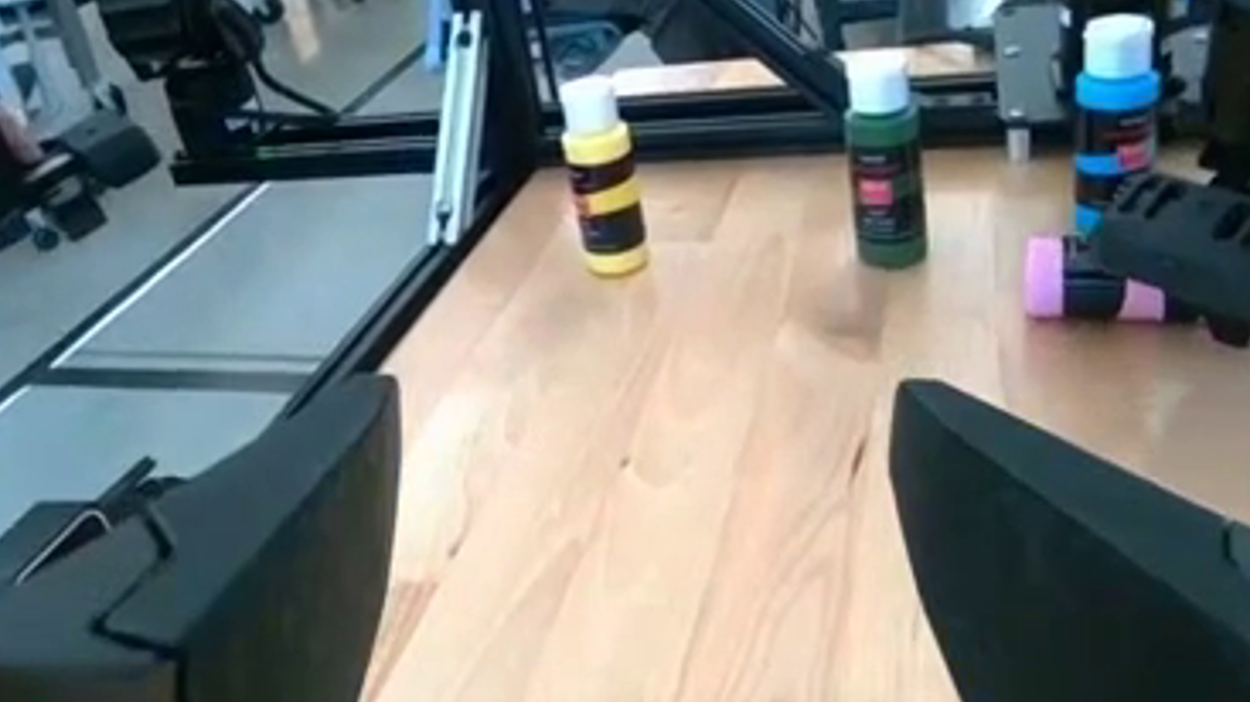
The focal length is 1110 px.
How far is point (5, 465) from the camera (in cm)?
204.9
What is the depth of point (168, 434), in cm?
202.6
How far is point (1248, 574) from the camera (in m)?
0.068
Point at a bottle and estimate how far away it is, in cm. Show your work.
Location: (601, 144)
Edges: (584, 80), (623, 274)
Size in the image = sqrt((623 - 584)^2 + (274 - 80)^2) = 198 px
Real size ≈ 10.2 cm
Distance = focal length * real size / size in the image = 1110 * 10.2 / 198 = 57.2 cm
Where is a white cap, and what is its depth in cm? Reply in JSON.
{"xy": [1122, 35], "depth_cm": 48.2}
